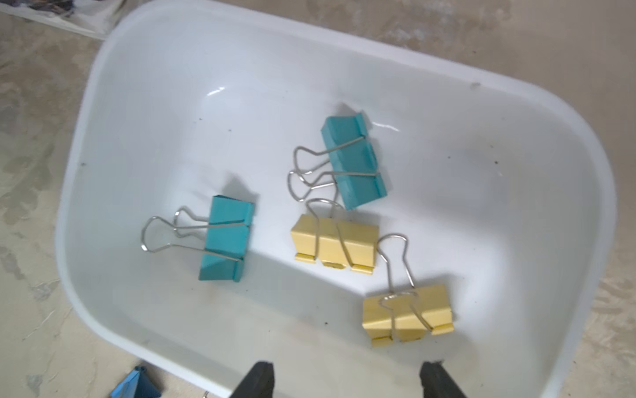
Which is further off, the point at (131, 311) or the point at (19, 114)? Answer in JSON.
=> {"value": "point at (19, 114)"}
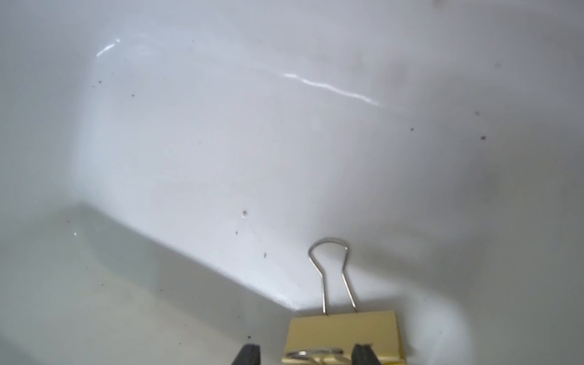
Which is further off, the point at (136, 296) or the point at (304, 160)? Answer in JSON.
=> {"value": "point at (136, 296)"}
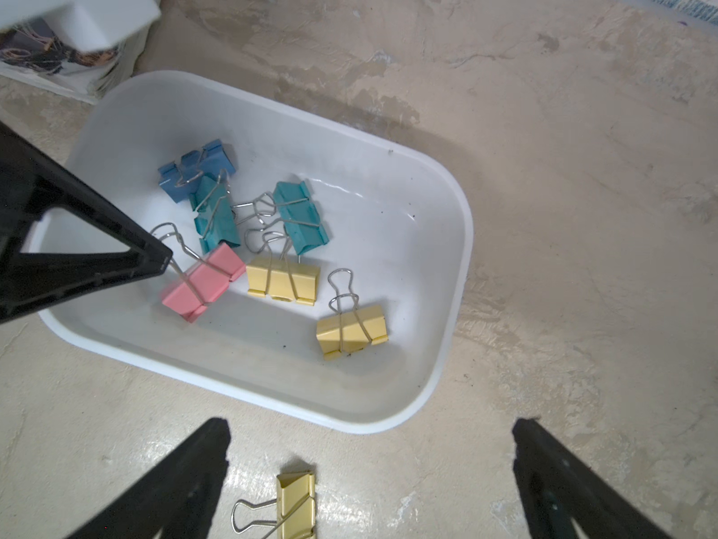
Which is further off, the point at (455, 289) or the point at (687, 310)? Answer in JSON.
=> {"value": "point at (687, 310)"}
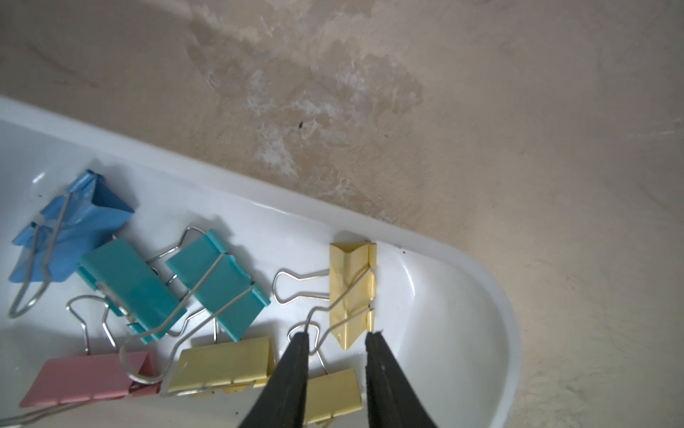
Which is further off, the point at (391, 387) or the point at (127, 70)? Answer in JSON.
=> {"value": "point at (127, 70)"}
